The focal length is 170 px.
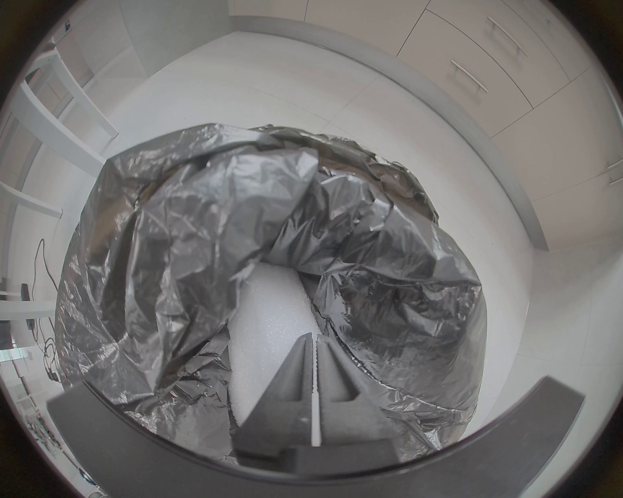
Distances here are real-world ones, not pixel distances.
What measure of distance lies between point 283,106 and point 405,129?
357mm

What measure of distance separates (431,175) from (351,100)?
0.311 m

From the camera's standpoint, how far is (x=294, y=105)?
34.2 centimetres

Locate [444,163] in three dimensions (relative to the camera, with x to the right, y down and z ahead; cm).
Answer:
(41.4, -26.9, 40.7)

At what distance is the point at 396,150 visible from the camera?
37.2cm

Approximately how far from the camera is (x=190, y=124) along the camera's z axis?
0.291 metres

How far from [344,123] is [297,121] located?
0.118 meters

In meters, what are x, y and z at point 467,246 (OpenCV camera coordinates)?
(0.442, -0.006, 0.373)

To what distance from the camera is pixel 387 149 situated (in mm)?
367

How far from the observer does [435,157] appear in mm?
402

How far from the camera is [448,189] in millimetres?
391

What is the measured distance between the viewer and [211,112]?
11.97 inches

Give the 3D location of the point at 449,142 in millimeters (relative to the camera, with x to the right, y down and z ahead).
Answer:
(502, -388, 438)

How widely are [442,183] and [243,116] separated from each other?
0.555 m

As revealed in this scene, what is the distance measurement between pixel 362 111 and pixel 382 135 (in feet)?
0.310

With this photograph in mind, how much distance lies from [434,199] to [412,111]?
352 millimetres

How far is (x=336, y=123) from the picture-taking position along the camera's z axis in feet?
1.158

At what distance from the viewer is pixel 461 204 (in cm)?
39.4
